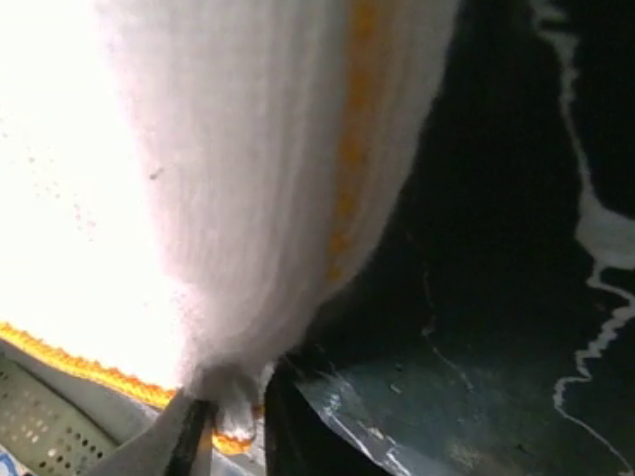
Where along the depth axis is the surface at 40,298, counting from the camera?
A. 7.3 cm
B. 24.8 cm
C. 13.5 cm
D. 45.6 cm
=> C.
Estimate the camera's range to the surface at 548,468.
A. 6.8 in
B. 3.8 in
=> B.
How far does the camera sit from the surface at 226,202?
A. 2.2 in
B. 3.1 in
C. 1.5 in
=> B.
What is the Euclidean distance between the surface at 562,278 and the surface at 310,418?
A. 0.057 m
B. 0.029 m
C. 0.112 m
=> A.
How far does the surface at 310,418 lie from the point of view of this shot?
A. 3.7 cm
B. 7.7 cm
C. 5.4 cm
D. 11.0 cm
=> D.
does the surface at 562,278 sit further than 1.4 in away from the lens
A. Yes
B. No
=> A.
